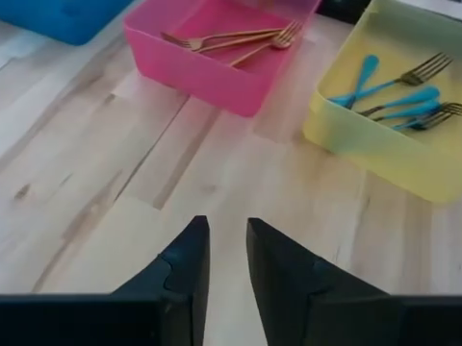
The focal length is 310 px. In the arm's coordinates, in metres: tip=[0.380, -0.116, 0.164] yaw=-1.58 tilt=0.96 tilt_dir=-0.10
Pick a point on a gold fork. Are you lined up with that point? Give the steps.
Gold fork: at (281, 41)
Spot straight below the gripper: (187, 319)
Offset right in the picture ≈ 0.127 m
Offset up in the picture ≈ 0.367 m
Picture right, in the arm's axes = (cos(yaw), sin(yaw)) = (cos(-1.58), sin(-1.58)) = (-0.009, -1.000)
Picture up, in the arm's axes = (-sin(yaw), cos(yaw)) = (1.000, -0.009)
Move = offset right · picture right + offset up · picture up = 0.127 · (-0.009, -1.000) + 0.367 · (1.000, -0.009) = (0.366, -0.130) m
New position = tip + move = (0.380, -0.116) + (0.366, -0.130) = (0.746, -0.246) m
Distance to move = √(0.366² + (-0.130)²) = 0.388 m
Lined up (within 0.02 m)? 0.388 ≥ 0.02, so no
